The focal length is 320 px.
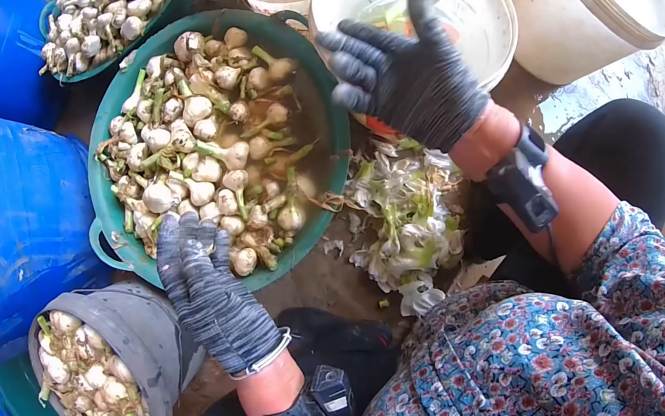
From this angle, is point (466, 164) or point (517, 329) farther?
point (466, 164)

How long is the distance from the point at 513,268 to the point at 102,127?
778mm

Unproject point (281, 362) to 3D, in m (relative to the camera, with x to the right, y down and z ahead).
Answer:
(-0.046, 0.135, 0.260)

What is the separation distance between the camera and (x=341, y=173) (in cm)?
51.9

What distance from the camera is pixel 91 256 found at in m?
0.598

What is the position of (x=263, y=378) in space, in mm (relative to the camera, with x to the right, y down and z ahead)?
(-60, 144, 242)

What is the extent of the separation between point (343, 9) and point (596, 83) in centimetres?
71.6

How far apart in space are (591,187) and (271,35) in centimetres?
55.3

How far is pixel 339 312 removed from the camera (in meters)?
0.703

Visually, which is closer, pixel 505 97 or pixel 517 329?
pixel 517 329

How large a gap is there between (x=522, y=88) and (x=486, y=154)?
550 mm

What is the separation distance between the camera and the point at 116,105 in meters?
0.543

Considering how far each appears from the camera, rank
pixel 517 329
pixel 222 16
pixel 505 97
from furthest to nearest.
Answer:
1. pixel 505 97
2. pixel 222 16
3. pixel 517 329

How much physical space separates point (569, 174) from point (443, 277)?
1.509 feet

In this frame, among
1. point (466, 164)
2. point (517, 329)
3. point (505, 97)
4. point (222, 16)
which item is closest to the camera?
point (517, 329)

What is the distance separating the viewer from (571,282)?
0.251m

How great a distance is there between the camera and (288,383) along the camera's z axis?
0.258 metres

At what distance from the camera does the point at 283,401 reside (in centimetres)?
24.6

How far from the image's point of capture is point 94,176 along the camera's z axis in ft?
1.752

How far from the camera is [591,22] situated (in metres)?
0.341

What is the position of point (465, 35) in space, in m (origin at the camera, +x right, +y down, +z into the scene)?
(0.242, -0.320, 0.500)

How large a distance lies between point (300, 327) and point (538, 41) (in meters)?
0.773
